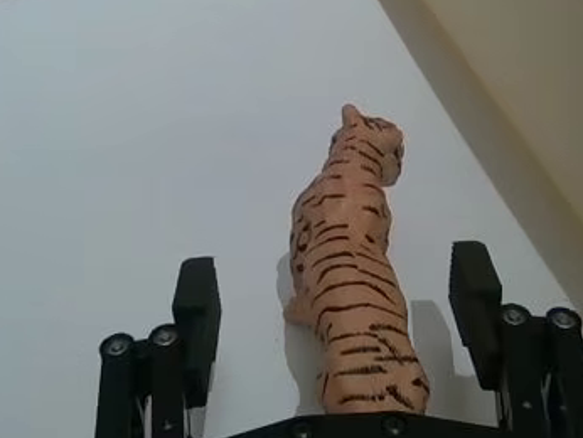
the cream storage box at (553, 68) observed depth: 20 cm
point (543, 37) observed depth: 20 cm
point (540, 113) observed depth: 22 cm
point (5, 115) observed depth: 24 cm
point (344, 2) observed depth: 28 cm
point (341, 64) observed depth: 26 cm
